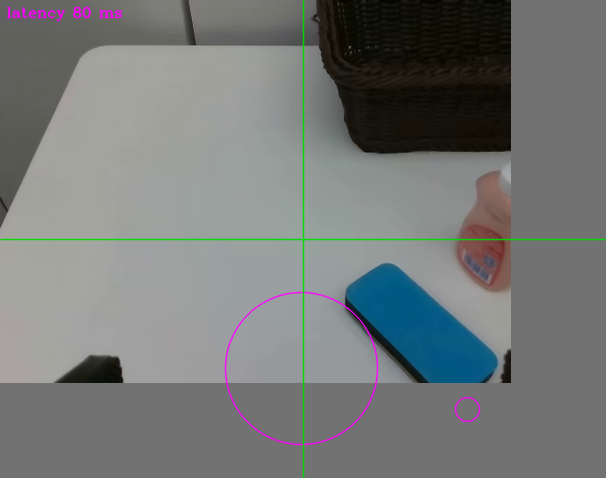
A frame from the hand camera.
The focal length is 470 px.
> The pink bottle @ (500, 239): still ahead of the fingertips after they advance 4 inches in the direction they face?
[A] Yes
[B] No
A
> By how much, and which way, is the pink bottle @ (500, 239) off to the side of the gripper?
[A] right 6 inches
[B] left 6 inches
A
